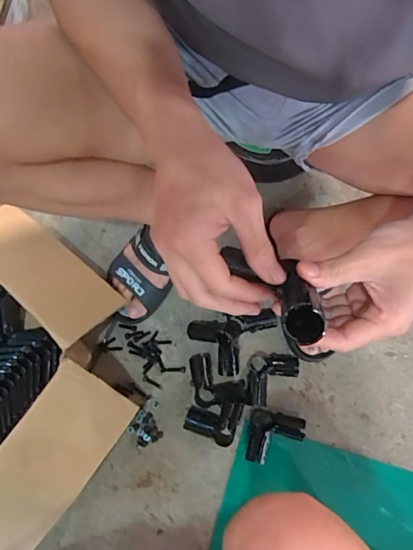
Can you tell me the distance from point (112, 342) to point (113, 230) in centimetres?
19.7

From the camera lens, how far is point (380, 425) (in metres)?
0.717

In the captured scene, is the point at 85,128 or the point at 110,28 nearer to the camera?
the point at 110,28

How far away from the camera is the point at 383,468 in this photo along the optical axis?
70.0 cm

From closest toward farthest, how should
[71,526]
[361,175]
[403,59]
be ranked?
[403,59] → [361,175] → [71,526]

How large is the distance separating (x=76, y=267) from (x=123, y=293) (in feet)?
0.280

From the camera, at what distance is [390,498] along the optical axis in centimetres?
67.9

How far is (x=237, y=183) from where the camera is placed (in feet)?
1.028

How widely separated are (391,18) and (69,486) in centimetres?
65.4

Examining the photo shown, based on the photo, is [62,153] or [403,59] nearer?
[403,59]

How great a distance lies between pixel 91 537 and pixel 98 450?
167mm

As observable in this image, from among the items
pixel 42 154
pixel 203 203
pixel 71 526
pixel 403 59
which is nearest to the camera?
pixel 203 203

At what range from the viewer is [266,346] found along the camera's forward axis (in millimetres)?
736

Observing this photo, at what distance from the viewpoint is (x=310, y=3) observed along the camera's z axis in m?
0.321

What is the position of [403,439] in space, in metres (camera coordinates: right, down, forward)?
(0.318, 0.265, 0.714)

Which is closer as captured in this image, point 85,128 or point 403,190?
point 85,128

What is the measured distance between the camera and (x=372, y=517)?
2.188ft

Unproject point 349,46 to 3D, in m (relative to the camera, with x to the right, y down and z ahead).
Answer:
(0.116, -0.186, 0.360)

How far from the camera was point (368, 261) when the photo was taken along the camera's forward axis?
1.103 feet

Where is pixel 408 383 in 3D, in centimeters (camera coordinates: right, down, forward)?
(33.4, 18.0, 73.3)

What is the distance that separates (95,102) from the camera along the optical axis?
1.455 feet

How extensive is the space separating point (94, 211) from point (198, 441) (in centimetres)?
40.3

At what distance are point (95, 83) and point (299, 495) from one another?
431 mm
